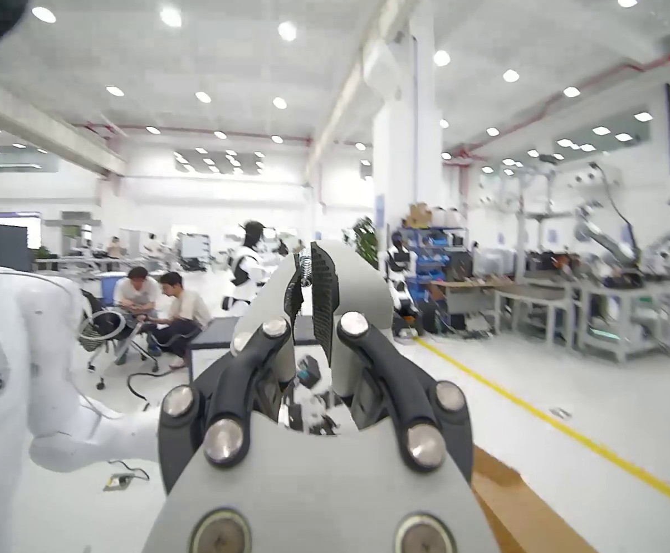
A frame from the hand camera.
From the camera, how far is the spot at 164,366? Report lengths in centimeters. 283.8 cm
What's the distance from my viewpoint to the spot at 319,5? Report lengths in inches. 121.4 in
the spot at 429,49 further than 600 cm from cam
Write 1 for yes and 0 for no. 0
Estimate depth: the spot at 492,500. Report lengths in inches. 21.3 in
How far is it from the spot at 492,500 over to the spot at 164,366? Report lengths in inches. 125.5 in
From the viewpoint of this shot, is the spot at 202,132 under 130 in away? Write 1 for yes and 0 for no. 0
